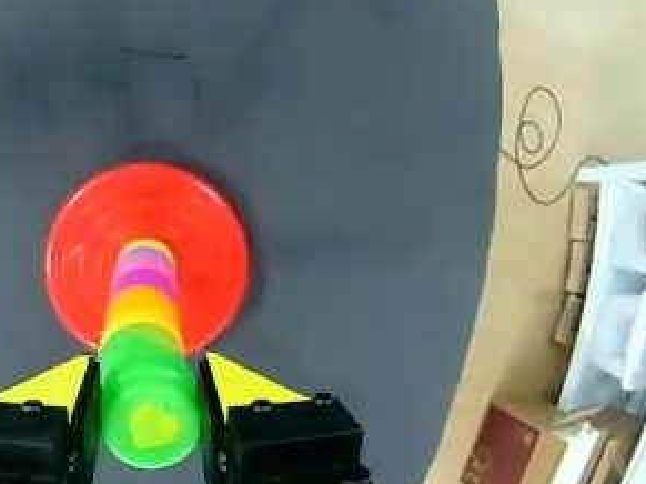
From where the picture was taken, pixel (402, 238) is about 17.8 in away.
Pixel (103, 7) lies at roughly 13.5 in from the camera.
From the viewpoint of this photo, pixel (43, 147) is 13.4 in away.
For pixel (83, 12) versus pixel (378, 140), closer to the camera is pixel (83, 12).
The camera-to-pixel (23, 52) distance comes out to 12.7 in.
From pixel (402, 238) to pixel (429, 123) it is 4.5 in.
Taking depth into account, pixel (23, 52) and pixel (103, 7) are 3.3 in apart.
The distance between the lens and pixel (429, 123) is 17.8 in.
